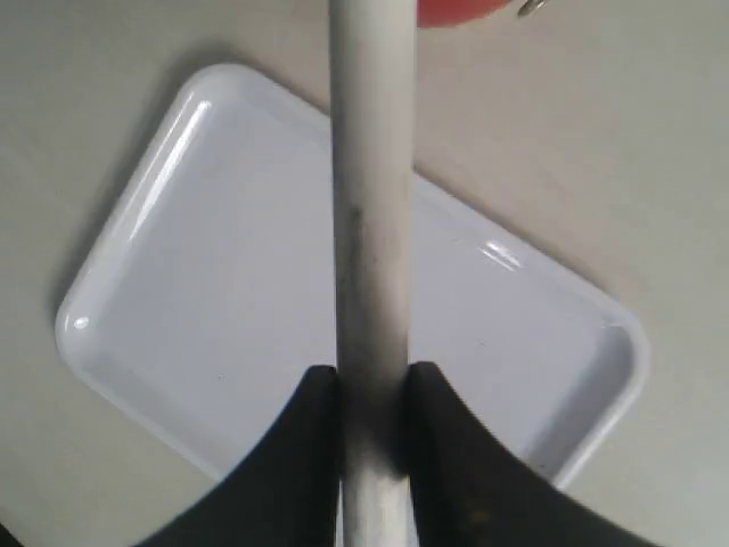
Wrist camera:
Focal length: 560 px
How far are the surface at <374, 24> and the surface at <285, 512> from each other? In cm, please. Leave out the unit.
=> 7.2
Could you estimate how far the surface at <345, 42> is from the camera? In cm, please. Leave out the unit.
=> 9.3
Please identify which of the surface at <506, 417> and the surface at <370, 31> is nearest the camera.
=> surface at <370, 31>
Estimate how far from the lens the surface at <374, 24> is. In cm, please. Leave out the unit.
=> 9.0
If you stretched a string from the surface at <506, 417> straight to the surface at <524, 29>, how long would it be? In cm, please. Leave out the unit.
=> 18.6
Depth of the surface at <427, 437> from the viewer? In cm, please. Leave out the unit.
=> 8.8
